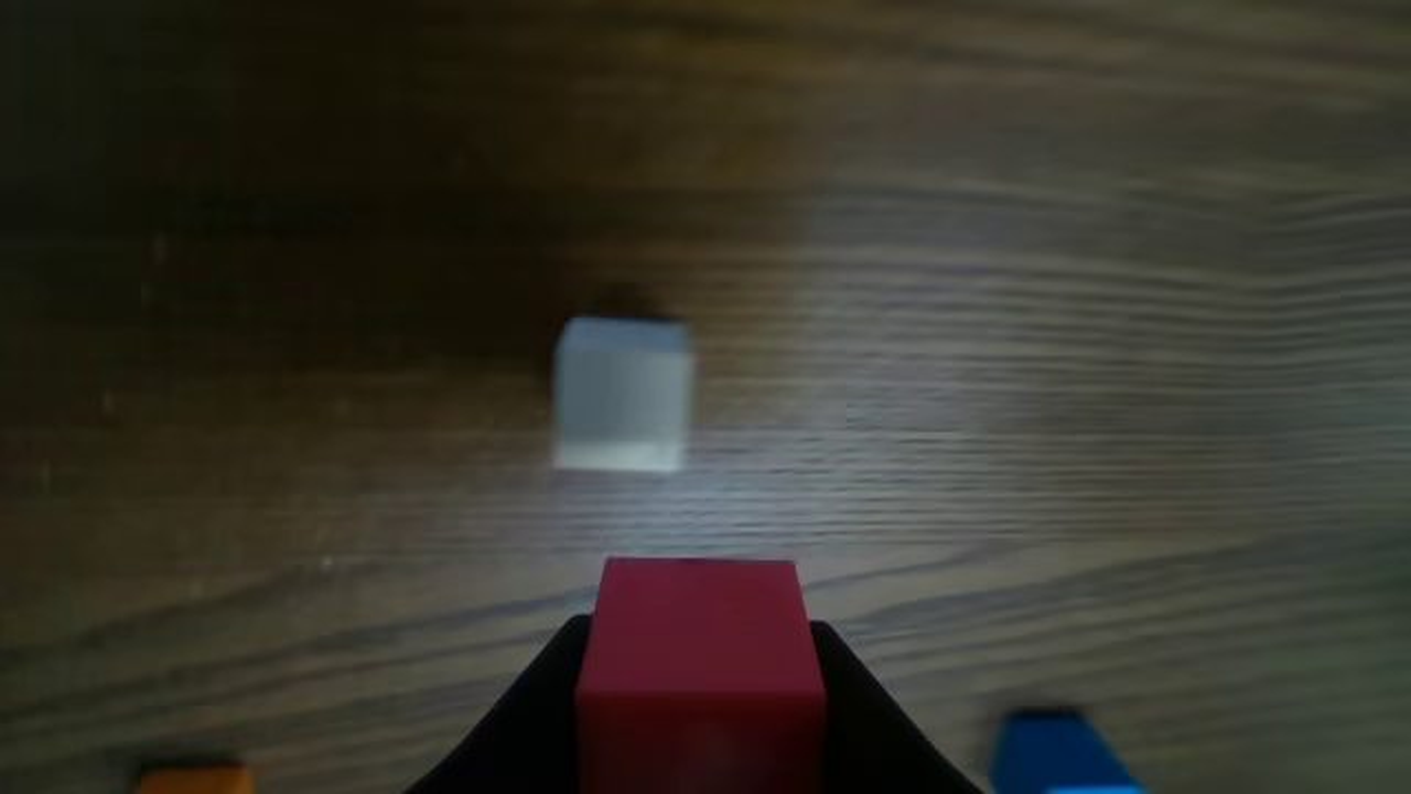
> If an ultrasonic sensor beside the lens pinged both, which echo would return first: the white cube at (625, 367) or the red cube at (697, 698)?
The red cube.
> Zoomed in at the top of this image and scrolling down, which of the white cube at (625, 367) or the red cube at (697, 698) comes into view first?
The white cube.
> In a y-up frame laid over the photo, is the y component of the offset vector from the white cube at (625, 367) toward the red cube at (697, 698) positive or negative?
Negative.
